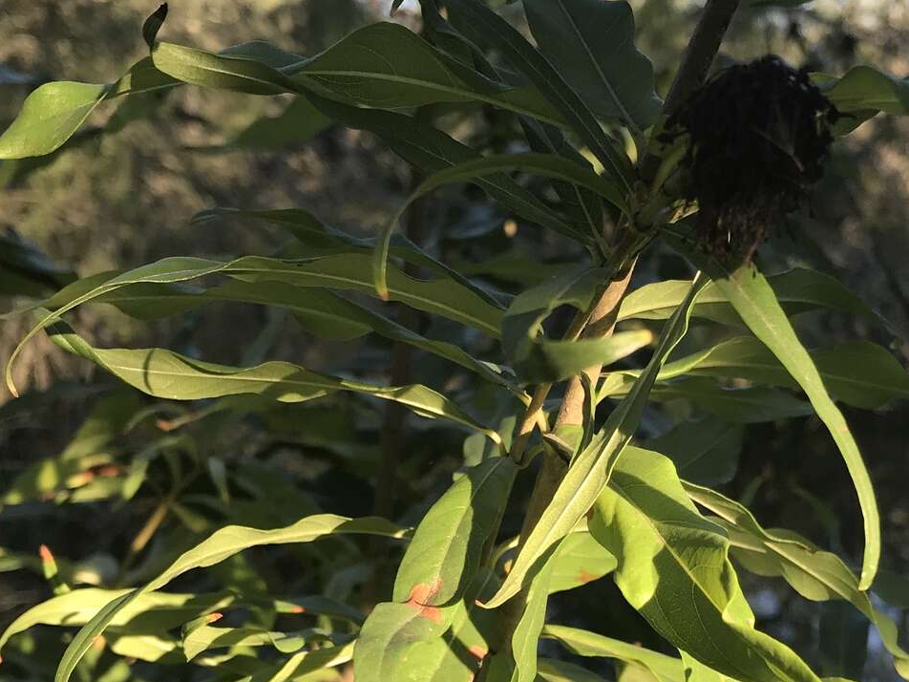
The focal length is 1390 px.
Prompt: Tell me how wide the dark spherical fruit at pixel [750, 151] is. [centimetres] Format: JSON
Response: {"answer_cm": 3}

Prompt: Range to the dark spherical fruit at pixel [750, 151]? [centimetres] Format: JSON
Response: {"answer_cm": 19}

